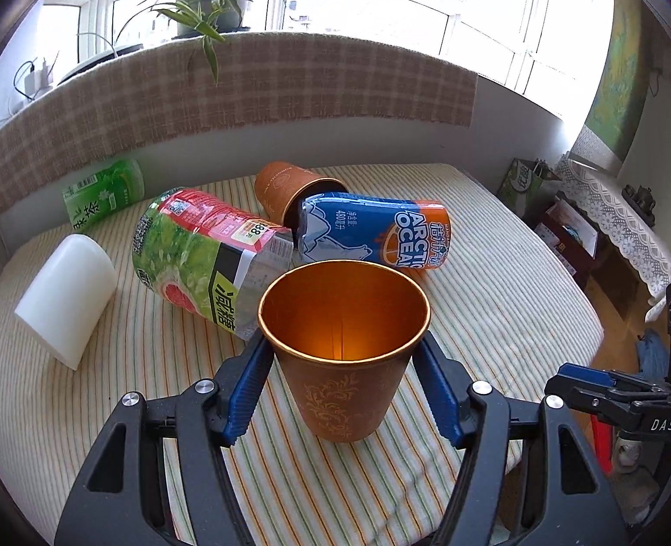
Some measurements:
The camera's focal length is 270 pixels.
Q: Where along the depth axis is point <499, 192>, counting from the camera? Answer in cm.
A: 68 cm
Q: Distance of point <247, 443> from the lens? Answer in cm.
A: 13 cm
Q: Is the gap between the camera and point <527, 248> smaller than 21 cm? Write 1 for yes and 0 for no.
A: 0
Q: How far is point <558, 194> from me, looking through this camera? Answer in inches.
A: 28 in
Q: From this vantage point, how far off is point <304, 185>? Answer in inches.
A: 8 in
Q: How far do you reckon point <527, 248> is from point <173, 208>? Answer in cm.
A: 41 cm
